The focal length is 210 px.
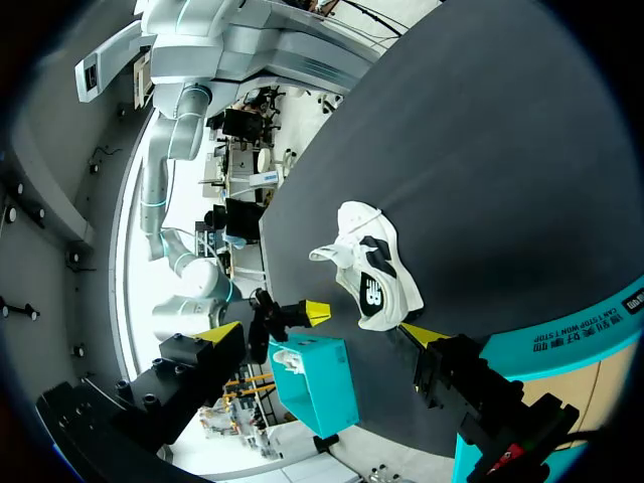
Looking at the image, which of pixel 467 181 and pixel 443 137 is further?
pixel 443 137

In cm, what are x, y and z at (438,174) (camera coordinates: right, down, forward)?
(20.7, -12.7, 31.7)

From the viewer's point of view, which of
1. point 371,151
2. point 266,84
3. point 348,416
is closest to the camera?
point 371,151

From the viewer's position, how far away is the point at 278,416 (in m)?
2.659

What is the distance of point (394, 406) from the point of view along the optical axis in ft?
1.280

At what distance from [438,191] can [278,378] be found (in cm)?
87.1

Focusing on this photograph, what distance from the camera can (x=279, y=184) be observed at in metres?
3.069

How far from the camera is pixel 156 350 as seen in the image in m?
2.165

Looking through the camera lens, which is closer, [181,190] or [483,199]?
[483,199]

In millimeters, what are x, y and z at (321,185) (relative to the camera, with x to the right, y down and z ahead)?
(5, -190, 643)

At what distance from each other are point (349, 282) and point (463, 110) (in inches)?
15.23

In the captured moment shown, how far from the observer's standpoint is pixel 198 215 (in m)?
3.114

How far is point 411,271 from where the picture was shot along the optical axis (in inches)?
15.01

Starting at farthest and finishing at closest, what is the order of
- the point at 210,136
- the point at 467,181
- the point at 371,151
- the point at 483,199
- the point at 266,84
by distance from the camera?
1. the point at 210,136
2. the point at 266,84
3. the point at 371,151
4. the point at 467,181
5. the point at 483,199

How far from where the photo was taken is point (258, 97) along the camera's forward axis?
10.068 ft

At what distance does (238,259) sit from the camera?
10.587 feet

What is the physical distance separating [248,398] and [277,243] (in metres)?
2.574

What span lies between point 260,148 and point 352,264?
3914 mm

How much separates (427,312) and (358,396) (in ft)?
1.216

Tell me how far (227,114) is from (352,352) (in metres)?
3.318

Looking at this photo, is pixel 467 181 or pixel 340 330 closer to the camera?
pixel 467 181

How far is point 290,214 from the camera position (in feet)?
2.804

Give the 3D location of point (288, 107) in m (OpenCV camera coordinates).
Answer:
(-0.500, -2.200, 2.809)
